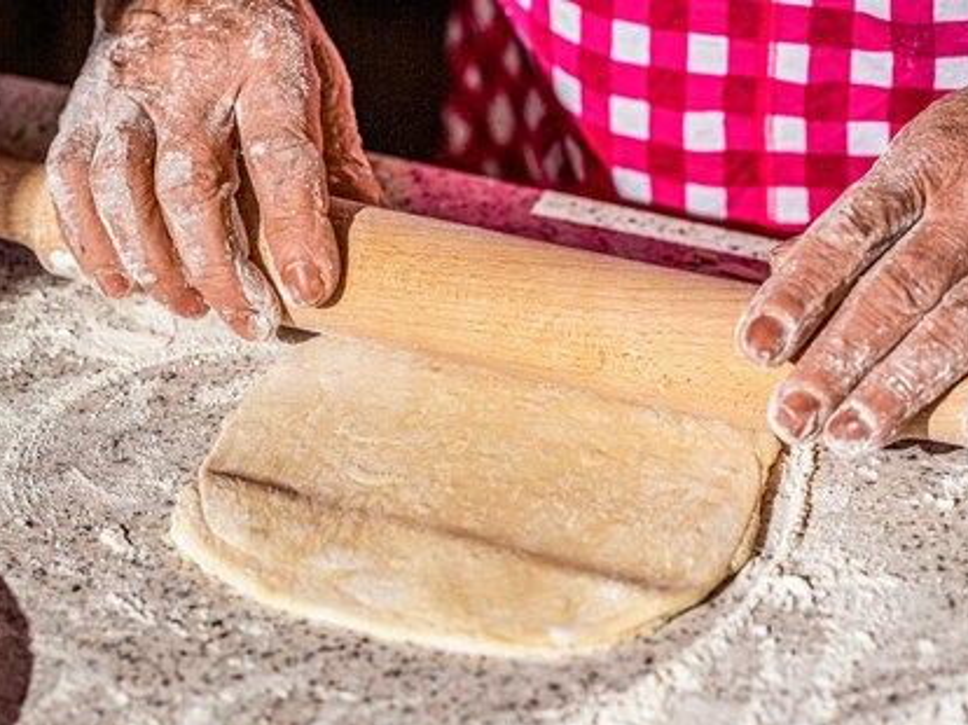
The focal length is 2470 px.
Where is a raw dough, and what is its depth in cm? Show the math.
Pixel: (468, 503)
Edges: (192, 485), (754, 522)
Apparent size = sqrt((754 - 192)^2 + (522 - 485)^2) = 563 px
Physical size: about 17.5 cm
Distance = focal length * physical size / apparent size = 2470 * 17.5 / 563 = 76.8 cm
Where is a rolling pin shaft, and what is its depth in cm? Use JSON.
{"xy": [496, 305], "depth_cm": 78.3}
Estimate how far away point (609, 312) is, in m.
0.776
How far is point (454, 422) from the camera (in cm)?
79.5
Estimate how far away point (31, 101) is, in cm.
100.9
